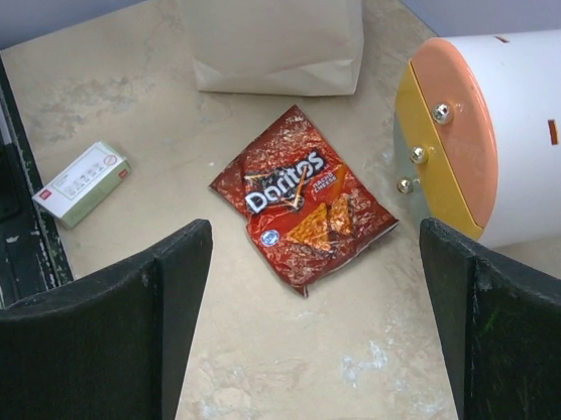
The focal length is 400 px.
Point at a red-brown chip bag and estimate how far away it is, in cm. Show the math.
Pixel: (313, 216)
Edge pixels: (255, 243), (344, 165)
Size in pixels = sqrt((344 - 255)^2 + (243 - 165)^2) = 118 px
Physical size ≈ 16.4 cm
Distance from the camera = focal length * physical size / size in pixels = 400 * 16.4 / 118 = 55.6 cm
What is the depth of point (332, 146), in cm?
61.4
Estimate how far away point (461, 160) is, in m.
0.37
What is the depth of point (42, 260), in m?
0.52
